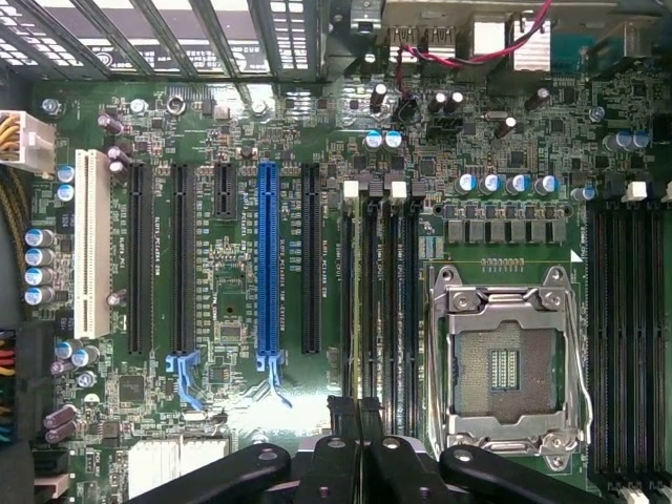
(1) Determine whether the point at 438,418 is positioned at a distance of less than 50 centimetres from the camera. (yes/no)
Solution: yes
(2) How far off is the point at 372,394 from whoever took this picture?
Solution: around 20.3 centimetres
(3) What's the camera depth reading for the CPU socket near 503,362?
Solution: around 20.4 centimetres
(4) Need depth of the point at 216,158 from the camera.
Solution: around 20.3 centimetres
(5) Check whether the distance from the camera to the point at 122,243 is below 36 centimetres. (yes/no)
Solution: yes
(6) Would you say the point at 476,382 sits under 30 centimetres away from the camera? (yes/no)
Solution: yes
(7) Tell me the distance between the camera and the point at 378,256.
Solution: around 20.4 centimetres
